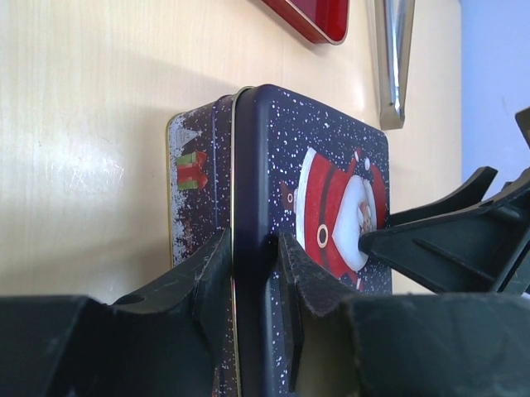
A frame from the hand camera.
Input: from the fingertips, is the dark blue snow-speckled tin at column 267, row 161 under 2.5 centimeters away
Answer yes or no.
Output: no
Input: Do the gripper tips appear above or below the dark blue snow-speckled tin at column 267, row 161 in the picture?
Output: below
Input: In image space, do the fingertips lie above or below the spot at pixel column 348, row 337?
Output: above
